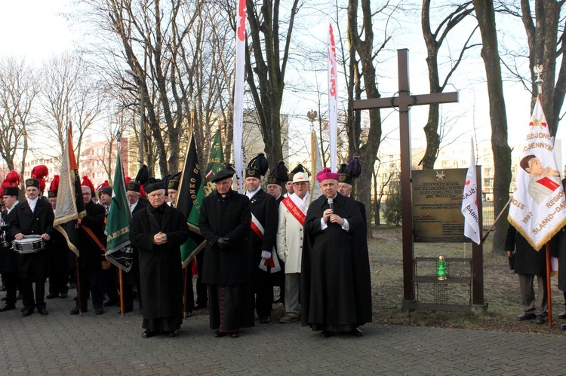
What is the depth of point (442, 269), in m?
7.551
